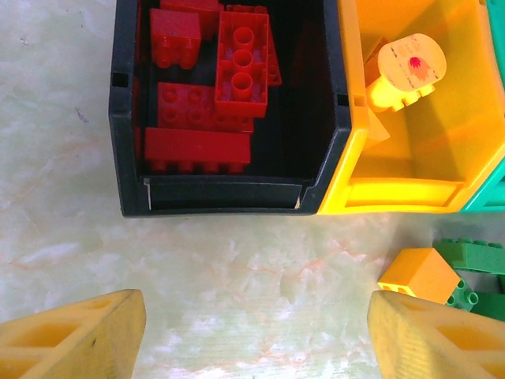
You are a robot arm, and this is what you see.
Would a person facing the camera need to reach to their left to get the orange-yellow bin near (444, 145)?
Yes.
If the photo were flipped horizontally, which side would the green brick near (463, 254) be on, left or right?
Left.
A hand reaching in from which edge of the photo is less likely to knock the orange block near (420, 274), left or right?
Left.
